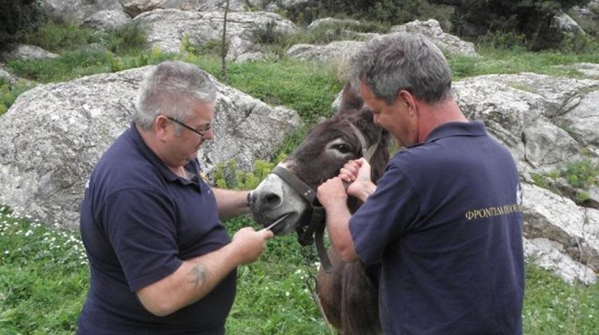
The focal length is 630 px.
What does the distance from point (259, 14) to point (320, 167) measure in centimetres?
1604

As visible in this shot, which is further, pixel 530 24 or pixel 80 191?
pixel 530 24

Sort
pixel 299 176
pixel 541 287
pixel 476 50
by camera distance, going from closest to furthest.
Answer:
pixel 299 176 → pixel 541 287 → pixel 476 50

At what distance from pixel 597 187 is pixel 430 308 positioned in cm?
771

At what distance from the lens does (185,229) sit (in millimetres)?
2662

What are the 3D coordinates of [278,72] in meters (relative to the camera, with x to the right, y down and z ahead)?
(-0.37, -1.71, 11.32)

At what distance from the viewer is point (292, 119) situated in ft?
30.1

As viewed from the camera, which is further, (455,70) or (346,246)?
(455,70)

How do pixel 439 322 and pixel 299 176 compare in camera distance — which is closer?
pixel 439 322

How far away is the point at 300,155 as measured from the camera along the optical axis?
314 cm

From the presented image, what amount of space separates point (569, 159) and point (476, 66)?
365 cm

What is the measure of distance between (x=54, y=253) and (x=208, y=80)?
4.30 m

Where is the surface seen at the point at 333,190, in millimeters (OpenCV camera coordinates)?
(147, 100, 2740)

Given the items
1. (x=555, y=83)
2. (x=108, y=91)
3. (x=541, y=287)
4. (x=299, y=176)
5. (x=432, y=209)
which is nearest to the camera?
(x=432, y=209)

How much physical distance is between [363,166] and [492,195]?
703 millimetres

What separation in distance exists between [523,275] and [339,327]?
5.92 ft

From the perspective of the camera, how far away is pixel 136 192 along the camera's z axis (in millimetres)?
2441

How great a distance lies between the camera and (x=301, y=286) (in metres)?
5.94

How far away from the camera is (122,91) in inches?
315

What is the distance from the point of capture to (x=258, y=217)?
3.04 m

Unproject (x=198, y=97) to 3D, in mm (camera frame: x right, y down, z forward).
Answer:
(-423, -293, 2641)

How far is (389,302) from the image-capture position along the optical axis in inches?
96.9

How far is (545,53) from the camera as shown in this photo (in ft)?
53.0
